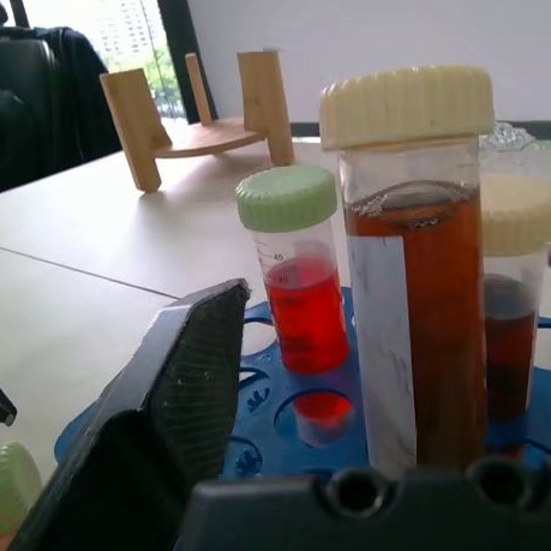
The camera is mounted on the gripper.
To place the pale green ribbed cap located at 5,473 at the cream cap located at 409,103, the robot would have to move it horizontally to the right in the image.
Against the pale green ribbed cap located at 5,473, in depth from the camera, the cream cap located at 409,103 is closer.
For the pale green ribbed cap located at 5,473 versus the cream cap located at 409,103 in the camera frame, the vertical direction is down.
